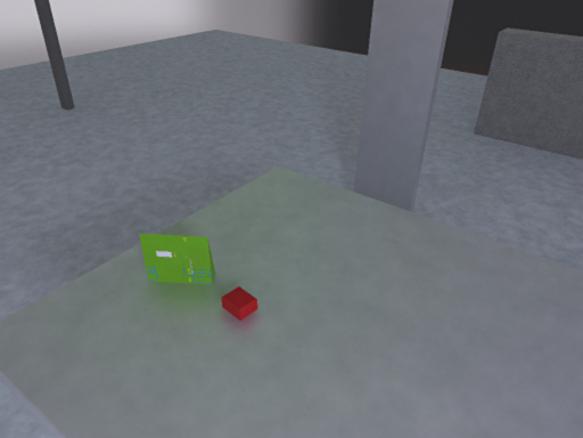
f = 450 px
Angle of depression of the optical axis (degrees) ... 32
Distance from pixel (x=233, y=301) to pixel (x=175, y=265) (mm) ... 115
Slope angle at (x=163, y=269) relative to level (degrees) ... 90
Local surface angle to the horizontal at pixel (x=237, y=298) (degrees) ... 1
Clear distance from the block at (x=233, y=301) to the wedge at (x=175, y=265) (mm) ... 51
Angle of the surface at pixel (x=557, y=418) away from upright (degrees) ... 90
